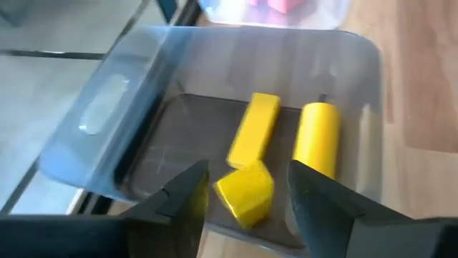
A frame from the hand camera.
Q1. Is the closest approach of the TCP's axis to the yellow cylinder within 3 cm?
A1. no

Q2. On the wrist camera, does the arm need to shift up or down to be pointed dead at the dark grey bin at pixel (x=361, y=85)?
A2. up

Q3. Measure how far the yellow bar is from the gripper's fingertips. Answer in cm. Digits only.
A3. 9

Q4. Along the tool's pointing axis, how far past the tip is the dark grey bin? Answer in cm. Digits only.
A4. 6

